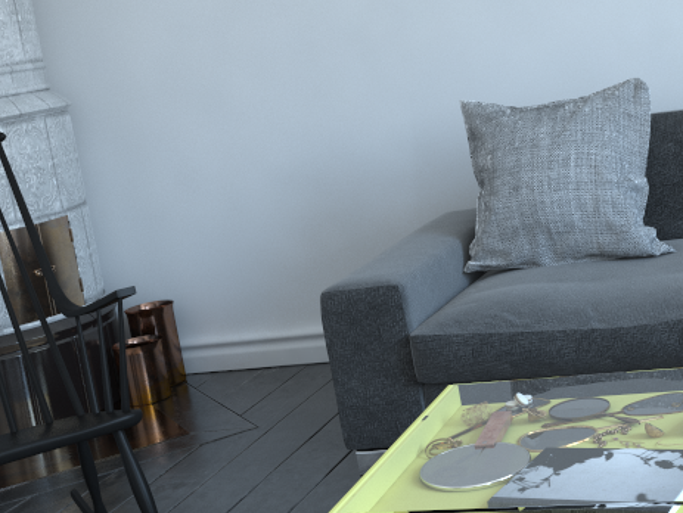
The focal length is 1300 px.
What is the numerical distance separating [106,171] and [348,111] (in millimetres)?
971

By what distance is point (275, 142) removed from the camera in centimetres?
441

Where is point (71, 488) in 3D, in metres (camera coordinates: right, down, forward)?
(-0.74, 0.63, 3.64)

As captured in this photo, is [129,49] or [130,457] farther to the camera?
[129,49]

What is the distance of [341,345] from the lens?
3188mm

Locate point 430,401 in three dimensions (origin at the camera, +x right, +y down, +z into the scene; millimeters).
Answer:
(212, 344, 3140)

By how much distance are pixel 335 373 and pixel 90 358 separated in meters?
1.44

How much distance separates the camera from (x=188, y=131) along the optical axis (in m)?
4.53

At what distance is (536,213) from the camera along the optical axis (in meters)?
3.38

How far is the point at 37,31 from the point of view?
4.67m

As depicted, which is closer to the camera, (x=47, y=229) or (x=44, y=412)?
(x=44, y=412)

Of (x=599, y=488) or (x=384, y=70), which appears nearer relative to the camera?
(x=384, y=70)

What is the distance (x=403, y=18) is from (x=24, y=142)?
1.30 meters

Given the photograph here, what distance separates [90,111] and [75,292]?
695mm

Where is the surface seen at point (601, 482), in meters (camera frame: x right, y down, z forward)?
(2.10, 1.82, 10.69)

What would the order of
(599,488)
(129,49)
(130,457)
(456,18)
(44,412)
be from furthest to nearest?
(599,488) → (129,49) → (456,18) → (44,412) → (130,457)

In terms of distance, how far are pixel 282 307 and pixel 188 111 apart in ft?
2.49

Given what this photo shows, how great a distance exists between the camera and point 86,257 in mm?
4455

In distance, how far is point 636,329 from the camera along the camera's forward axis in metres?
2.89

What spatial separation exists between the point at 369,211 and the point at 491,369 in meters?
1.40

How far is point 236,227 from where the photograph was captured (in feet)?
14.9

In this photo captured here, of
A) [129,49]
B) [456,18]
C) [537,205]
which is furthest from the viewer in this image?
[129,49]

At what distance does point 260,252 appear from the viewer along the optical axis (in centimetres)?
453
